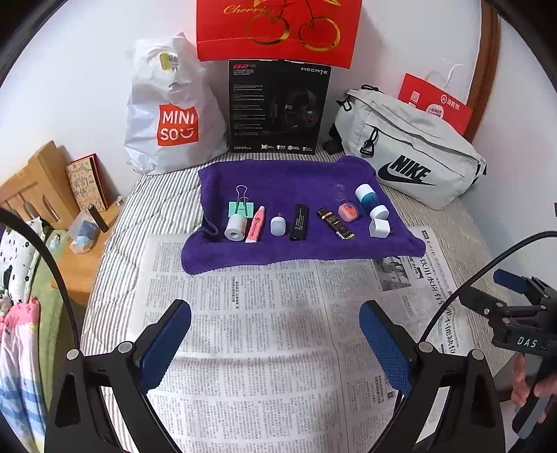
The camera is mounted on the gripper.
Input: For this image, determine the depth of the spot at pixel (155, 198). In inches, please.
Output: Depth: 15.0in.
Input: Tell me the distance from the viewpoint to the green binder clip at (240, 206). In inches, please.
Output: 13.6in, roughly.
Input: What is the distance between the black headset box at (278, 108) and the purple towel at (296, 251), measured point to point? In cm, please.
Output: About 32.1cm apart.
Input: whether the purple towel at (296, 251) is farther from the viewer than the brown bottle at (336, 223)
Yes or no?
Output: no
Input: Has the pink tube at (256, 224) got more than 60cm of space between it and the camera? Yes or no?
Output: no
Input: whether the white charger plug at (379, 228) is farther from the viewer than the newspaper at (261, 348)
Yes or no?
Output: yes
